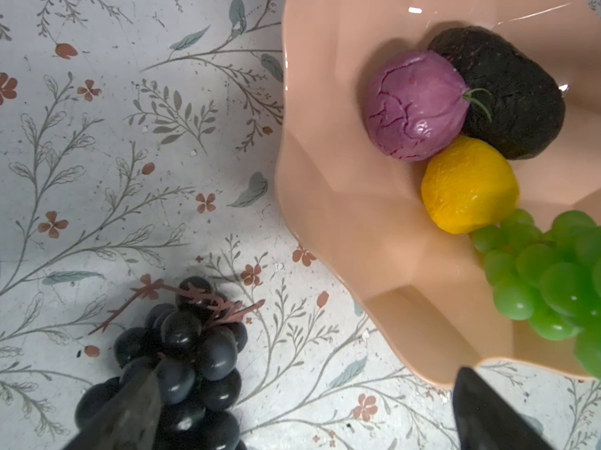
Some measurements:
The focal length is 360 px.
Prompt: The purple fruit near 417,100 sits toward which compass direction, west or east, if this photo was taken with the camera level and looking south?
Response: west

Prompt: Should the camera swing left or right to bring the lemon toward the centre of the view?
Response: right

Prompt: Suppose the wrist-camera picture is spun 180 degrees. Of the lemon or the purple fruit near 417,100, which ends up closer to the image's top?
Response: the lemon

